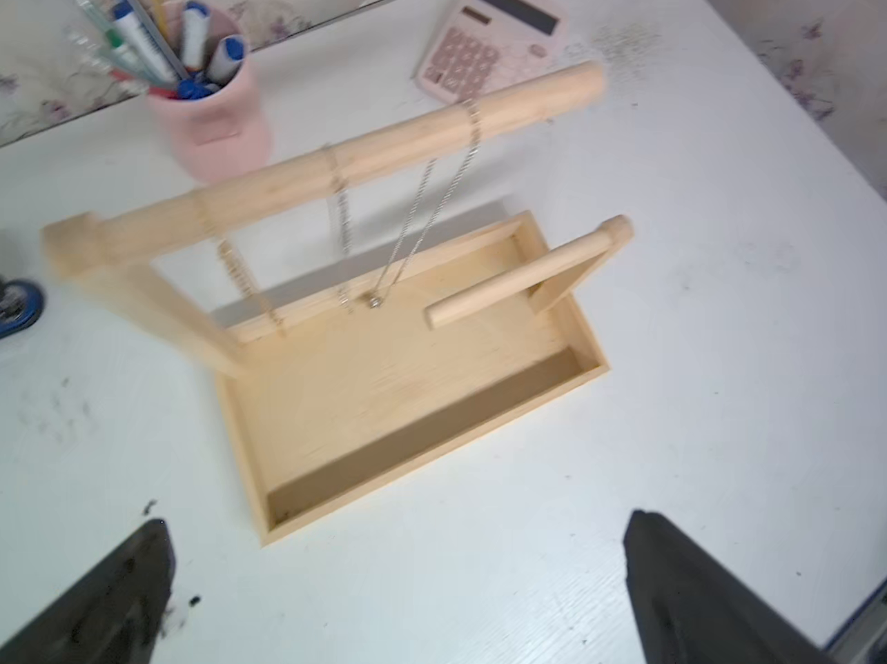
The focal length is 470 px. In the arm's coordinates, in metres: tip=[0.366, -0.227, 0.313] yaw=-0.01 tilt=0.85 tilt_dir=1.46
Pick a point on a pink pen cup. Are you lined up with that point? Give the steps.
Pink pen cup: at (218, 130)
Where the gripper would land if lowered vertically: (366, 488)
Offset right in the image ≈ -0.128 m
Offset up in the image ≈ 0.250 m
Image right, in the arm's axes = (cos(yaw), sin(yaw)) = (cos(-0.01), sin(-0.01)) = (1.000, -0.010)
Image up, in the arm's axes = (-sin(yaw), cos(yaw)) = (0.010, 1.000)
Move = offset right · image right + offset up · image up = -0.128 · (1.000, -0.010) + 0.250 · (0.010, 1.000) = (-0.126, 0.251) m
Goal = tip + move = (0.366, -0.227) + (-0.126, 0.251) = (0.240, 0.024) m
Distance to move = √((-0.126)² + 0.251²) = 0.281 m
Lined up (within 0.02 m)? 0.281 ≥ 0.02, so no
